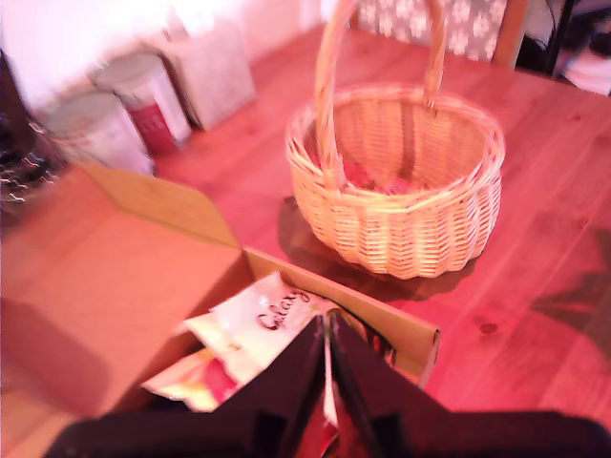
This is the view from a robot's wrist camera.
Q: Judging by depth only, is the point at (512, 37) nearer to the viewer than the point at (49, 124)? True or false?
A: false
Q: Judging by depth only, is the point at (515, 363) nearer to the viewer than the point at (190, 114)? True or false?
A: true
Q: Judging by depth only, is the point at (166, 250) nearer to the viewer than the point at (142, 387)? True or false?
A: false
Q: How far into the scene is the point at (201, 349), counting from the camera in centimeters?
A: 39.8 cm
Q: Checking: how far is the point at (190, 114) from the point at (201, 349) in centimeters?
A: 40.7 cm
